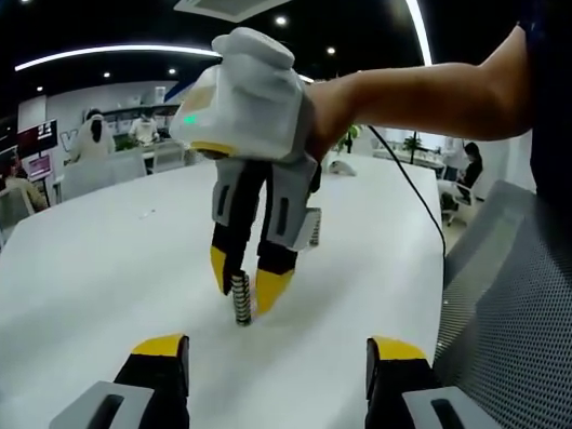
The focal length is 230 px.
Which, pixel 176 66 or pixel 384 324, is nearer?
pixel 384 324

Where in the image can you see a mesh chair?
(524, 323)

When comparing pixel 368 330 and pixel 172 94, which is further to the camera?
pixel 172 94

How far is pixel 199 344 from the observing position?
0.563ft

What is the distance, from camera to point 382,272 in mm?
285

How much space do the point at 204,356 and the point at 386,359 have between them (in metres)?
0.151

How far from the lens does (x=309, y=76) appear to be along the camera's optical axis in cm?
478.1

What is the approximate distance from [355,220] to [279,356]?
1.133 ft

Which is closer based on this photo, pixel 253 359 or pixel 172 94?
pixel 253 359

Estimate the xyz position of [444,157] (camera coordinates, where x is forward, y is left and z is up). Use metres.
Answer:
(3.242, -2.780, 1.068)

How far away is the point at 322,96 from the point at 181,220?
15.44 inches

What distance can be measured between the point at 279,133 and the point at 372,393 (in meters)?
0.136

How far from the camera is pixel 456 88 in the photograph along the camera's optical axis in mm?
152

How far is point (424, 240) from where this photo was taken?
1.255 ft

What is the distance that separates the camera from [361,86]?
6.63 inches

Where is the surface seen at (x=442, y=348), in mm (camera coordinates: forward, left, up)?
(177, -176, -144)

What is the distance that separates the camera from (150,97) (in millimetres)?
3890

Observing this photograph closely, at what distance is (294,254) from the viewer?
16.6cm

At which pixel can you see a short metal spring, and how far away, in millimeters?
(240,294), 190 millimeters
